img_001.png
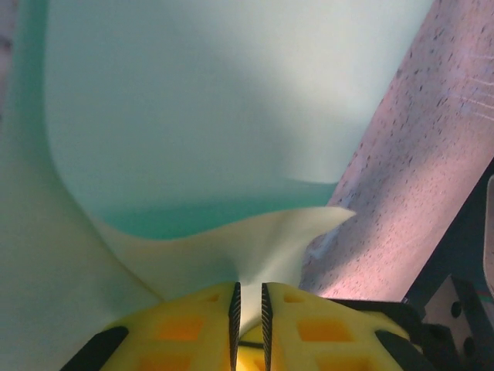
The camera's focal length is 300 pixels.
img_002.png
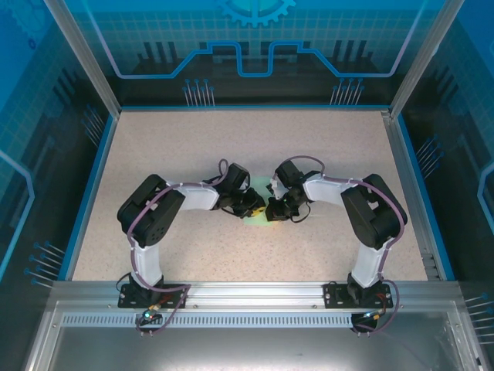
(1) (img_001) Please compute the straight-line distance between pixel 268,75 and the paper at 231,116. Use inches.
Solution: approximately 0.5 in
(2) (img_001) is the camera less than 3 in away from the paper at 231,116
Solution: yes
